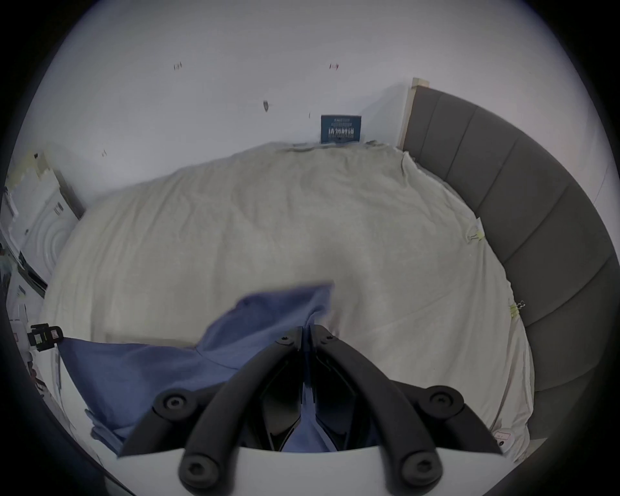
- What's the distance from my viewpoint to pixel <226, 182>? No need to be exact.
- About 51 cm
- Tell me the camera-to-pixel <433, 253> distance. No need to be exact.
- About 31 cm
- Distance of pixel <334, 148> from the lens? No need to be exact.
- About 64 cm
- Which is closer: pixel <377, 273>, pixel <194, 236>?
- Pixel <377, 273>
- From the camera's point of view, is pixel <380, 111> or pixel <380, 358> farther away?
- Pixel <380, 111>
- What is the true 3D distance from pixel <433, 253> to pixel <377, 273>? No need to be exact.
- About 13 cm
